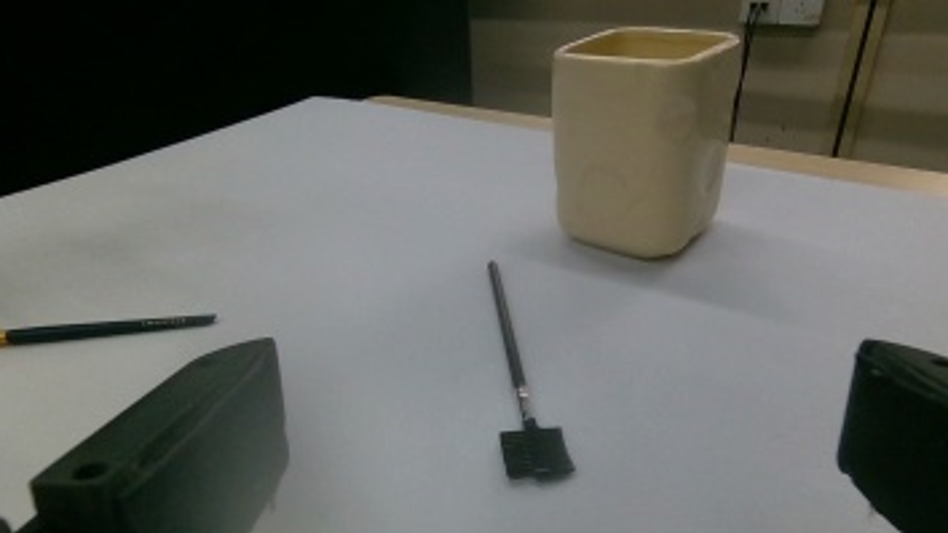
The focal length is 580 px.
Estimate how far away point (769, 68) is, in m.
1.335
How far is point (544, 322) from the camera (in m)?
0.294
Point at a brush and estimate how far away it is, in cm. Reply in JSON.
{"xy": [534, 451], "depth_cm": 22.1}
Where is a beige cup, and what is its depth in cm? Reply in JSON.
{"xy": [644, 79], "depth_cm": 27.5}
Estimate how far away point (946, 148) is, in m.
1.225
